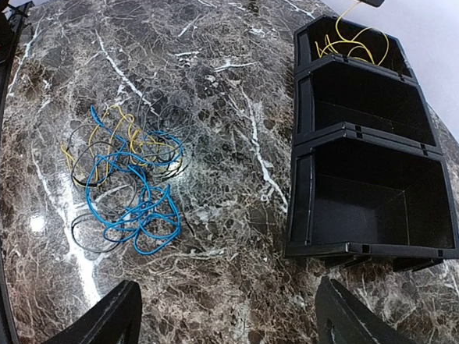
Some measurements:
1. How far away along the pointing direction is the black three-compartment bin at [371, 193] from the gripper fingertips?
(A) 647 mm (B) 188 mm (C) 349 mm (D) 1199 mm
(B)
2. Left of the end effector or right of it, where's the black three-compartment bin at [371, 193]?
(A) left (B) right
(B)
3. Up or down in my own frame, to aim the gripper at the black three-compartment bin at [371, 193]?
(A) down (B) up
(A)
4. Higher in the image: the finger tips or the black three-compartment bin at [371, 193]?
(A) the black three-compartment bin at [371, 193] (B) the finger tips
(A)
